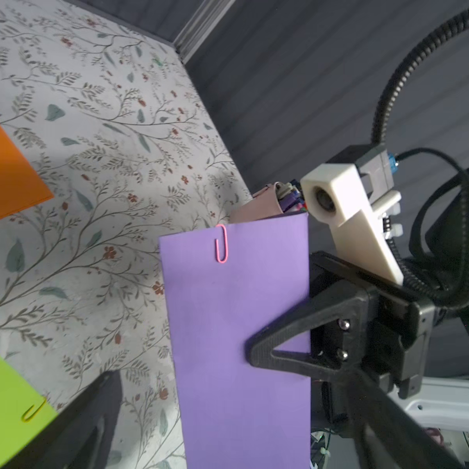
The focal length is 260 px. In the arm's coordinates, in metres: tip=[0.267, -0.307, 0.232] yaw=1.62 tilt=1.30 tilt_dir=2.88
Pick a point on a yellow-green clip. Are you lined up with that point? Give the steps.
Yellow-green clip: at (33, 411)
Spot straight below the gripper: (29, 431)
Gap right in the picture ≈ -0.003 m
Gap up in the picture ≈ 0.012 m
Picture right, in the arm's axes = (cos(yaw), sin(yaw)) = (cos(1.62), sin(1.62)) = (-0.049, 0.999)
Picture up, in the arm's axes = (-sin(yaw), cos(yaw)) = (-0.999, -0.049)
Move = gap right · picture right + gap up · picture up = -0.003 · (-0.049, 0.999) + 0.012 · (-0.999, -0.049) = (-0.012, -0.004) m
Target = tip + move = (0.267, -0.307) + (-0.012, -0.004) = (0.255, -0.311) m
Length of the move = √((-0.012)² + (-0.004)²) = 0.013 m
Lined up (within 0.02 m)? 0.013 < 0.02, so yes
